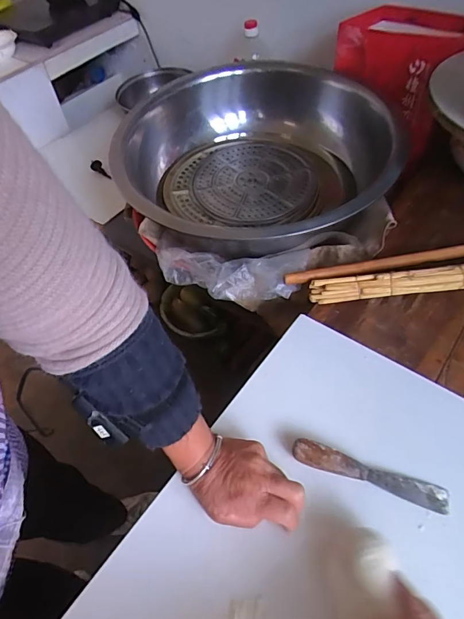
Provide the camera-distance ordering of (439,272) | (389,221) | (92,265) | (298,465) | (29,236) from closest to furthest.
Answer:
(29,236) → (92,265) → (298,465) → (439,272) → (389,221)

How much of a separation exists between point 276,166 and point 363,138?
19.5 cm

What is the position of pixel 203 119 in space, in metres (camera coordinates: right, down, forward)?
(-0.066, -0.431, 0.930)

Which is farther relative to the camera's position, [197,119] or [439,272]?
[197,119]

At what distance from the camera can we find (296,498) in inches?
15.98

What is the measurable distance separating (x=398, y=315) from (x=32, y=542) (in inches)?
33.71

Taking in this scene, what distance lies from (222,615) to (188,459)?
143mm

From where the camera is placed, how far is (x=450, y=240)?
676 millimetres

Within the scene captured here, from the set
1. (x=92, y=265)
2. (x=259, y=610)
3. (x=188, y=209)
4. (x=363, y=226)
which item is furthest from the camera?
(x=188, y=209)

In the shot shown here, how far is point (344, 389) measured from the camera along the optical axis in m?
0.528

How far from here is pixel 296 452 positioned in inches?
17.87

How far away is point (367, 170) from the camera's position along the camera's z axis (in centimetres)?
83.4

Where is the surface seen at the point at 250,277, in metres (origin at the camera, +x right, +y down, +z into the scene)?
(0.031, -0.053, 0.681)

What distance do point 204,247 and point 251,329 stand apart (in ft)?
1.952

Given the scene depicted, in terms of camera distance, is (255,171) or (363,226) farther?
(255,171)

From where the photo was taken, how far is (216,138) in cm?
98.5

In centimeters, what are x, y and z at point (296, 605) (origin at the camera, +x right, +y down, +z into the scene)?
(5.9, 27.4, 37.9)

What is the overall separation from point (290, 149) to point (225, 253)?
1.195 feet

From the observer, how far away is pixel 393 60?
2.584 ft

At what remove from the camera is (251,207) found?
83.6 centimetres

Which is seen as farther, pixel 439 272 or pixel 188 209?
pixel 188 209

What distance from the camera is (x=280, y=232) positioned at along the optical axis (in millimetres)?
623

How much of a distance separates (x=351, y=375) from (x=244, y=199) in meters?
0.471
